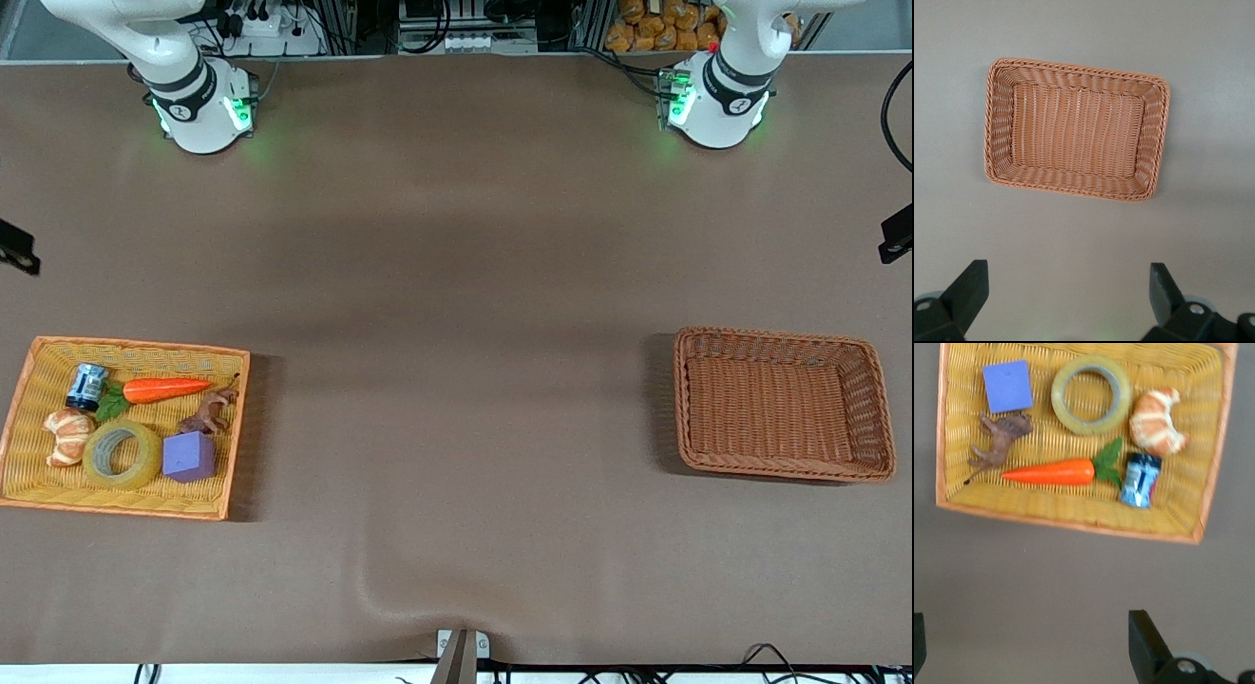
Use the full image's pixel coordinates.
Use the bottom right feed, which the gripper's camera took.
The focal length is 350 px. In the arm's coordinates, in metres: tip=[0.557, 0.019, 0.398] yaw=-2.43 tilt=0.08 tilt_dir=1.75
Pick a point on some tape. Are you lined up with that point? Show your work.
Tape: pixel (1091, 394)
Going straight down, the gripper lands at: (1050, 484)
Gap right in the image ≈ 0.064 m
Gap up in the image ≈ 0.134 m
Image right, in the arm's axes = (cos(yaw), sin(yaw)) = (cos(-2.43), sin(-2.43)) = (-0.757, -0.653)
Image up, in the arm's axes = (-sin(yaw), cos(yaw)) = (0.653, -0.757)
Move = gap right · image right + gap up · image up = 0.064 · (-0.757, -0.653) + 0.134 · (0.653, -0.757) = (0.039, -0.143) m
Goal = tip + move = (0.557, 0.019) + (0.039, -0.143) = (0.596, -0.124) m
Length of the move = √(0.039² + (-0.143)²) = 0.148 m
Lined up (within 0.02 m)? 0.148 ≥ 0.02, so no
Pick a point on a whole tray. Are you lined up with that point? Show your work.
Whole tray: pixel (1219, 435)
Going straight down, the gripper lands at: (1050, 484)
Gap right in the image ≈ 0.240 m
Gap up in the image ≈ 0.072 m
Image right, in the arm's axes = (cos(yaw), sin(yaw)) = (cos(-2.43), sin(-2.43)) = (-0.757, -0.653)
Image up, in the arm's axes = (-sin(yaw), cos(yaw)) = (0.653, -0.757)
Move = gap right · image right + gap up · image up = 0.240 · (-0.757, -0.653) + 0.072 · (0.653, -0.757) = (-0.135, -0.211) m
Goal = tip + move = (0.557, 0.019) + (-0.135, -0.211) = (0.422, -0.192) m
Length of the move = √((-0.135)² + (-0.211)²) = 0.250 m
Lined up (within 0.02 m)? 0.250 ≥ 0.02, so no
